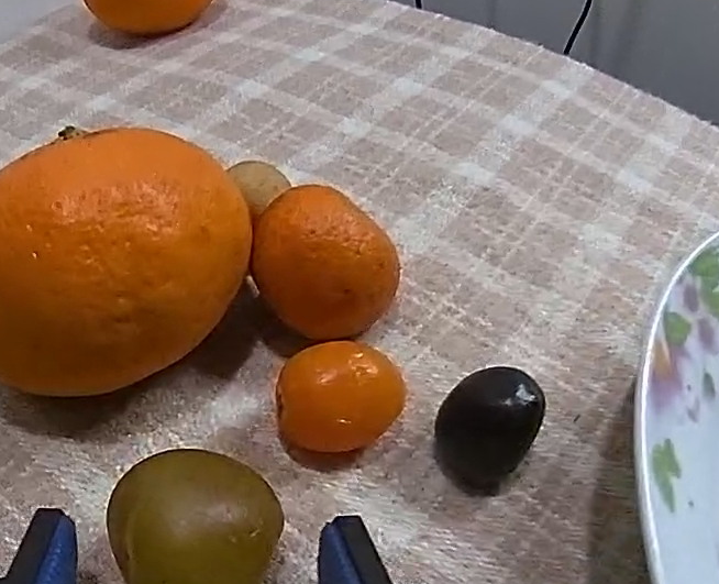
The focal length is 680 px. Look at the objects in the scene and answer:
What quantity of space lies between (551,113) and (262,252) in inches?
6.06

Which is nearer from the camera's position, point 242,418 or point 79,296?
point 79,296

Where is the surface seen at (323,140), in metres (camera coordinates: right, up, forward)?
(-0.011, 0.055, 0.242)

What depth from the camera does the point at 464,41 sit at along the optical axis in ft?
0.988

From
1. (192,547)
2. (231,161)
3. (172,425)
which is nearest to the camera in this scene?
(192,547)

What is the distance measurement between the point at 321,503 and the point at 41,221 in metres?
0.084

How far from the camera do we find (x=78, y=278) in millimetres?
125

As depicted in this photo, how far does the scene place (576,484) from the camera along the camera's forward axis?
149mm

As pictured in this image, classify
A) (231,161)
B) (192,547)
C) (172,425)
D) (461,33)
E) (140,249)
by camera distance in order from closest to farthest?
(192,547)
(140,249)
(172,425)
(231,161)
(461,33)

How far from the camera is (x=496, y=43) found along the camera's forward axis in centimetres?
30.1

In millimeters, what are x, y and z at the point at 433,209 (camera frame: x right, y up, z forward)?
(24, 26, 215)

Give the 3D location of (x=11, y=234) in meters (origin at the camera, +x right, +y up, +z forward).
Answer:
(-0.070, 0.013, 0.126)

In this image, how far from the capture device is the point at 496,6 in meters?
0.475

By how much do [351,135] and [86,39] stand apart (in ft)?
0.552

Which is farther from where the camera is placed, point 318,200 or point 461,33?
point 461,33

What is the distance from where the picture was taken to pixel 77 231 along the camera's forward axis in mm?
125

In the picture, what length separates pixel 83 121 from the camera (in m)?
0.253

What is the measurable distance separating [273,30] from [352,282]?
0.198 meters

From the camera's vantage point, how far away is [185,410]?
157 millimetres

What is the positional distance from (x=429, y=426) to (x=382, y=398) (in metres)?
0.021

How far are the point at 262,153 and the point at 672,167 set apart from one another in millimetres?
158

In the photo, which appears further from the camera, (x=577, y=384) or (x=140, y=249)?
(x=577, y=384)

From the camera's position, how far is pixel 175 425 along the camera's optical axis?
15.4 cm
